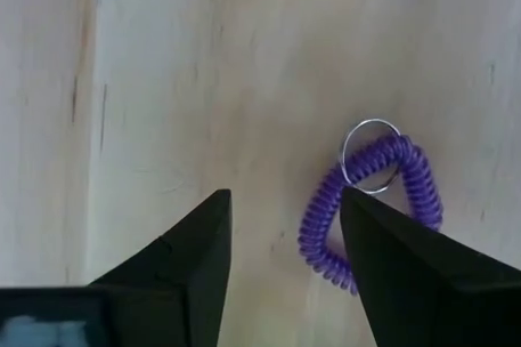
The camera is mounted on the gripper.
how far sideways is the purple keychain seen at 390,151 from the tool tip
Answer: Right 0.032 m.
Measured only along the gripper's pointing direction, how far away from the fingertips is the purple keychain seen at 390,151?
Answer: 0.016 m.
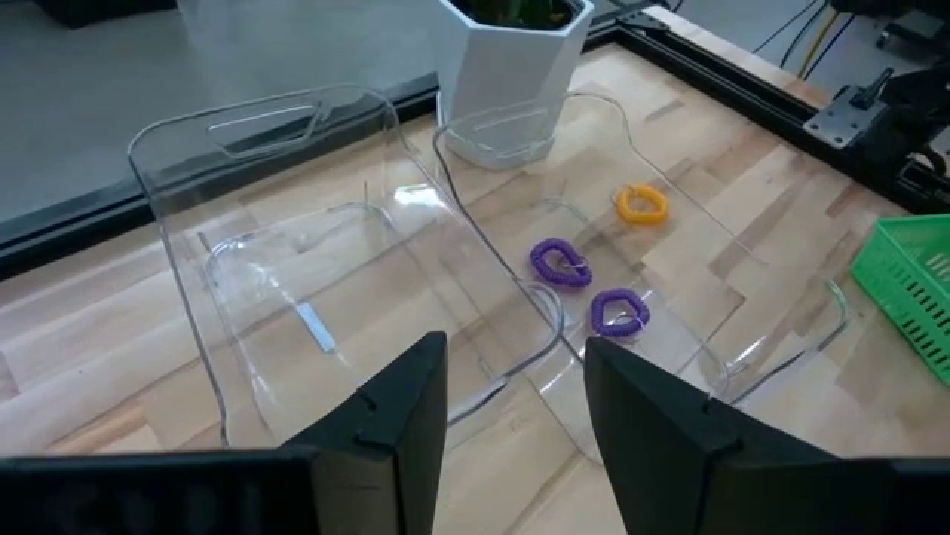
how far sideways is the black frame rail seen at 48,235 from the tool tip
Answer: Left 0.318 m.
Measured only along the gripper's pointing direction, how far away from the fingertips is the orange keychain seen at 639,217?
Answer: 0.353 m.
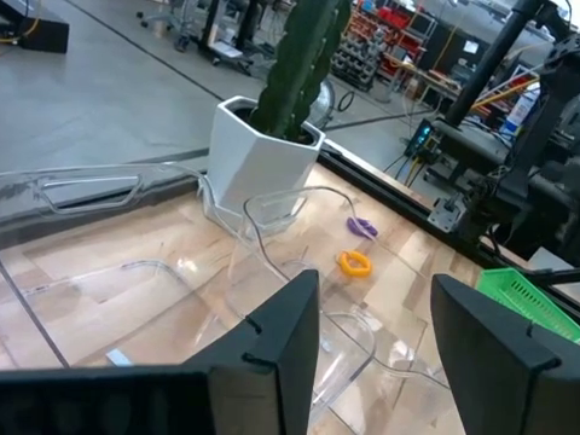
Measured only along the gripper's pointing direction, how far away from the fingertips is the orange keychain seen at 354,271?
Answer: 0.311 m.
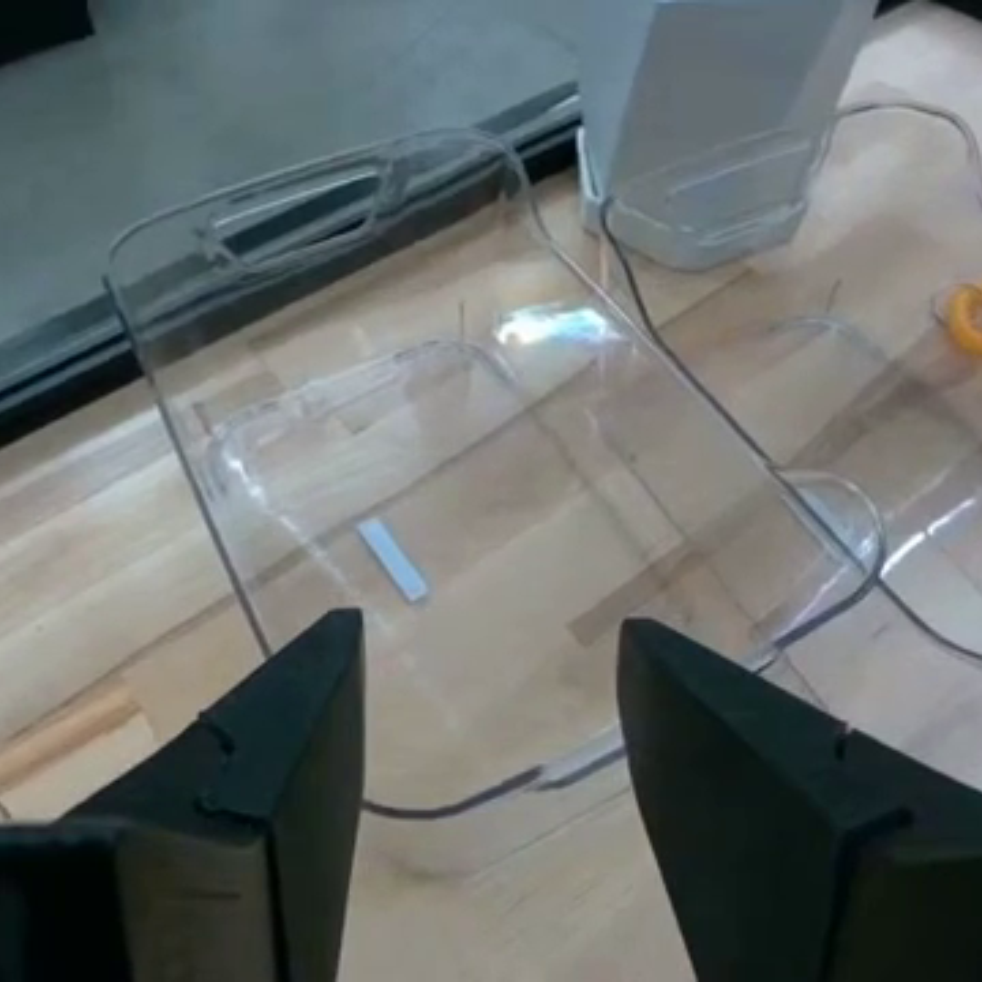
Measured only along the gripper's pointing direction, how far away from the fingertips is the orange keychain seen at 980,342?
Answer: 0.325 m.
